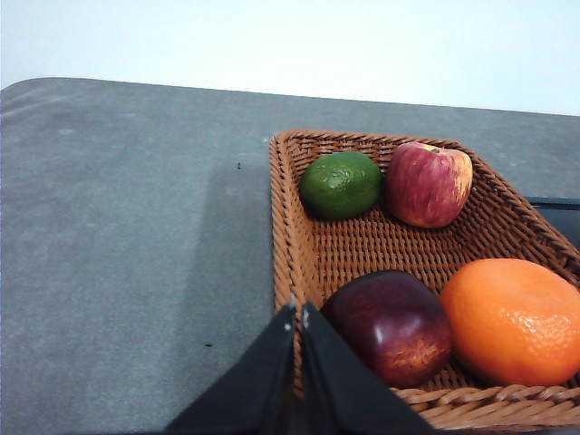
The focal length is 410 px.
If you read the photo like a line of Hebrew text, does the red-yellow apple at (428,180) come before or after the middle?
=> Before.
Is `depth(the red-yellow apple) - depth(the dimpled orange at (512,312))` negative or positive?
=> Positive.
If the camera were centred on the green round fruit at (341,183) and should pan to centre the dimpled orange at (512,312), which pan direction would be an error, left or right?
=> Left.
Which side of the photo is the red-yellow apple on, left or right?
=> Right.
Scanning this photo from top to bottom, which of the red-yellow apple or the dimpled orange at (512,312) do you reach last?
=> The dimpled orange.
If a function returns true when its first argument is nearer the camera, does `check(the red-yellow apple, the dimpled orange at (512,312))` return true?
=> No.
